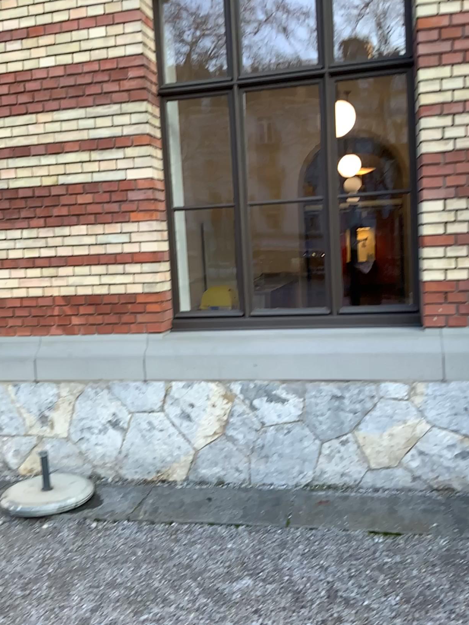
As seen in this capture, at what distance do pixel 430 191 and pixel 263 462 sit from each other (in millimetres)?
2014

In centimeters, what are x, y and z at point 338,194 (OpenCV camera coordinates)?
(70, -79, 410)

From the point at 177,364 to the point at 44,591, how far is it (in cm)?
160

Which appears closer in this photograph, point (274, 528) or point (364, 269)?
point (274, 528)

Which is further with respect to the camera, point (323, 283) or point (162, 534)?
point (323, 283)

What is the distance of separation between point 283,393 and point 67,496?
1.53 meters

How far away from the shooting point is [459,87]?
3.61 metres

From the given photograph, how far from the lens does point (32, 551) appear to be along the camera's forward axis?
3.35 metres

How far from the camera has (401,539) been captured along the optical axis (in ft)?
10.6

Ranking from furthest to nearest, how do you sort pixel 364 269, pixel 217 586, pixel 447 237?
pixel 364 269 → pixel 447 237 → pixel 217 586

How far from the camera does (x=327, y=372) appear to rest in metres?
3.87

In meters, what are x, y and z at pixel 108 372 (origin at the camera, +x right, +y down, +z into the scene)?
(-0.87, 0.42, 4.18)

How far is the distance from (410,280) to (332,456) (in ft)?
4.02

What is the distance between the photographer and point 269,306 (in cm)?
426

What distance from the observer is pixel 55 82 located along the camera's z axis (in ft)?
13.5

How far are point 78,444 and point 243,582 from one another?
181 cm

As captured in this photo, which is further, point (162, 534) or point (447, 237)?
point (447, 237)

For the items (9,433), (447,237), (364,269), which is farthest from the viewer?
(9,433)

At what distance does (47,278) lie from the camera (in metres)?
4.31

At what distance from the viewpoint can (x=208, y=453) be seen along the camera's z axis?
4.09m

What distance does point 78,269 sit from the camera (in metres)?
4.26

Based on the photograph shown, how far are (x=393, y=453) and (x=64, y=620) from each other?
2.14 m

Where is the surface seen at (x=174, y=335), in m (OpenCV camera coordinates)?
(-0.41, 0.16, 4.15)
